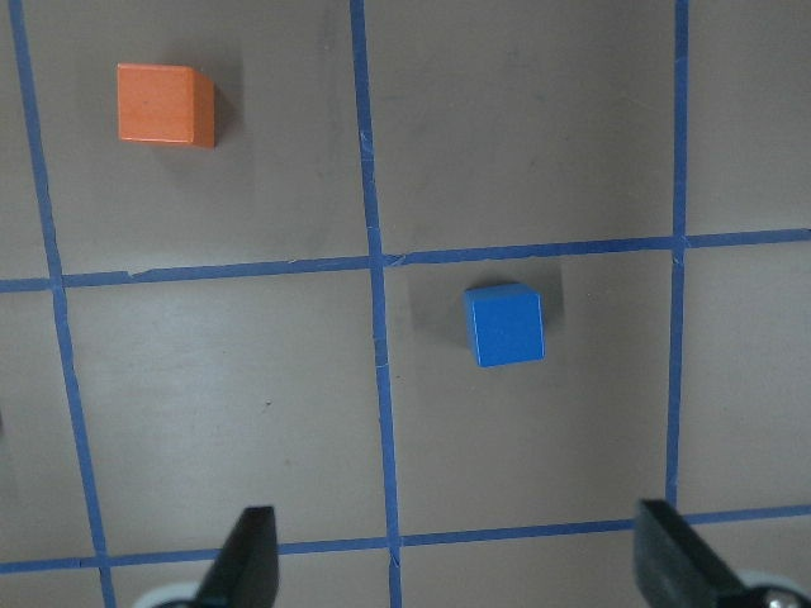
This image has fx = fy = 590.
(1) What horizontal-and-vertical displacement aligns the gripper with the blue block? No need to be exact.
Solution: 6 cm right, 2 cm up
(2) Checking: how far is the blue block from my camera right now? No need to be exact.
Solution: Approximately 41 cm
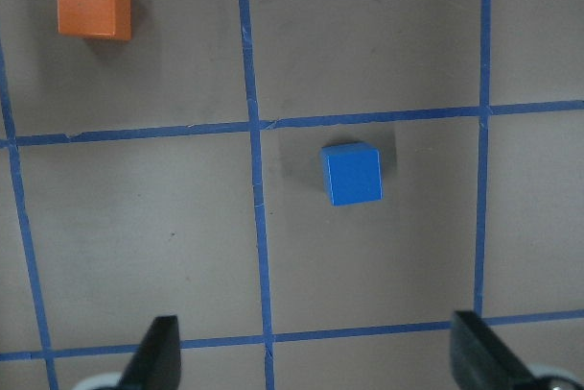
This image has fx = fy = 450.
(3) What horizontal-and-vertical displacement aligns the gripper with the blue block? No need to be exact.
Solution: 6 cm right, 3 cm up
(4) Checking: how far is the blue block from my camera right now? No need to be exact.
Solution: Approximately 41 cm
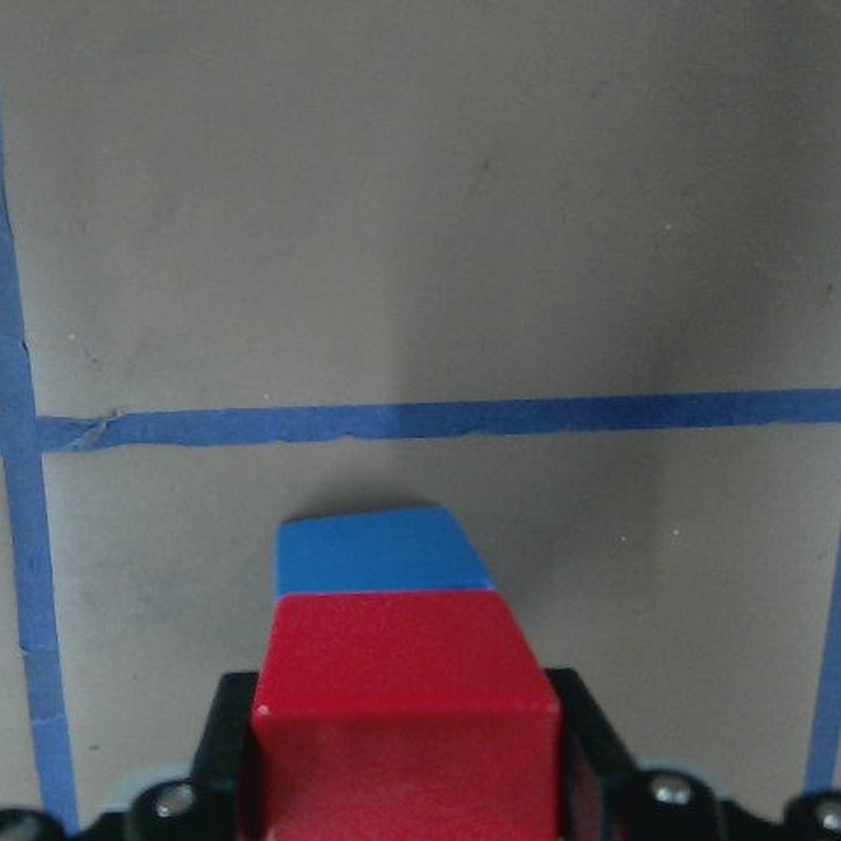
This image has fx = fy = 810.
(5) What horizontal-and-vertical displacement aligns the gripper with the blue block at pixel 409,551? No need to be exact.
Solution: 1 cm right, 2 cm up
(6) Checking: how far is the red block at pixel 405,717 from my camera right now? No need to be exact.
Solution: Approximately 13 cm
